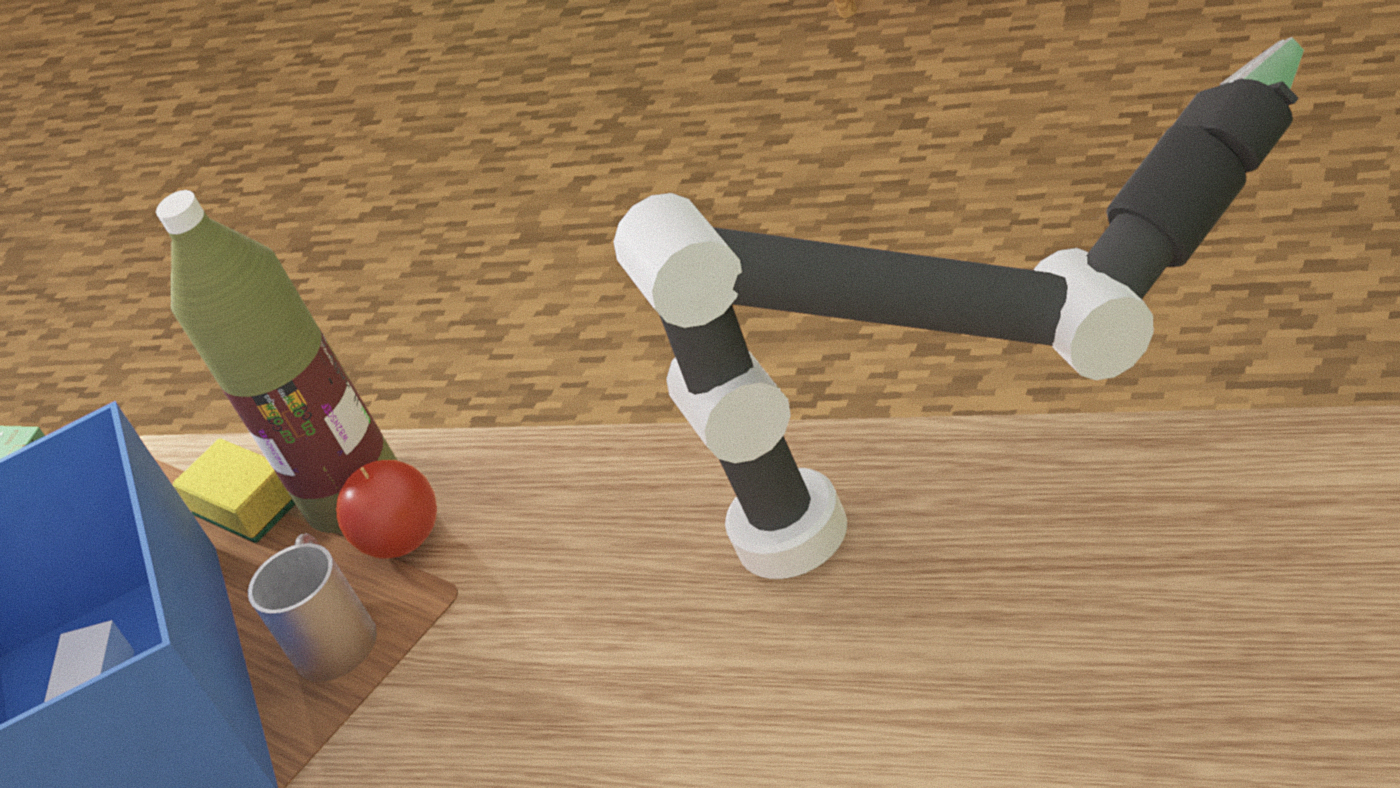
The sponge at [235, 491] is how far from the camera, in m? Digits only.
2.01
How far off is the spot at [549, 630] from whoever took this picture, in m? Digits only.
1.83
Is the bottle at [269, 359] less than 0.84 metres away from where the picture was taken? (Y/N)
N
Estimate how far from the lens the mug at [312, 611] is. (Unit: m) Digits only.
1.82
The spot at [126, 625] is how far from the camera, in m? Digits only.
1.99
